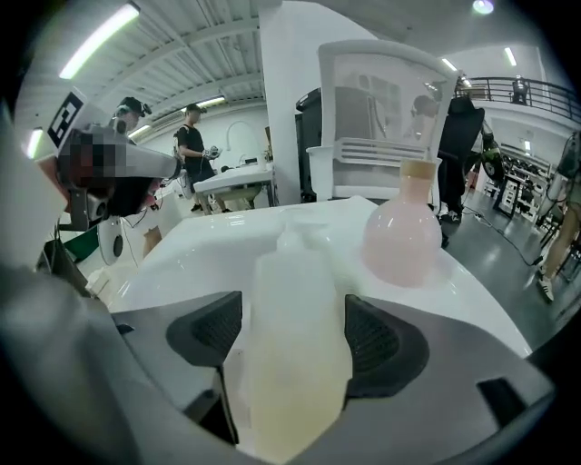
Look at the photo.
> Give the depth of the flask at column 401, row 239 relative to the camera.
10.2 centimeters
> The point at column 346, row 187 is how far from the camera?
43.0 centimeters
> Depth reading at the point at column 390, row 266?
10.8 centimeters
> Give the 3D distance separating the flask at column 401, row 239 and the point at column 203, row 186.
90.6 centimeters
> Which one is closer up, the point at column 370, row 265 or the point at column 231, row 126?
The point at column 370, row 265
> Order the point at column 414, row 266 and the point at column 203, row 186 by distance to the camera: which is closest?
The point at column 414, row 266
